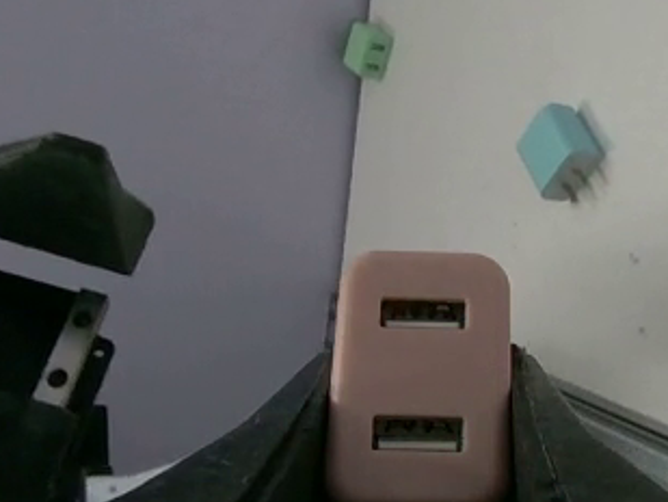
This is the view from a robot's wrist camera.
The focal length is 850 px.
The distance from the camera to the spot at (526, 295) is 55.4 centimetres.
The camera sees the spot at (502, 165) at a depth of 58.7 centimetres.
The direct distance between the spot at (418, 474) and the spot at (647, 241) works out to 37.9 centimetres.
From where the picture was taken, the spot at (241, 252) is about 79.4 centimetres away.
The front-to-back separation from the spot at (647, 241) back to the spot at (366, 61) is 30.0 centimetres.
Measured from the camera, the spot at (132, 37) is 73.3 centimetres away.
The image puts the spot at (418, 474) at a depth of 11.4 centimetres.
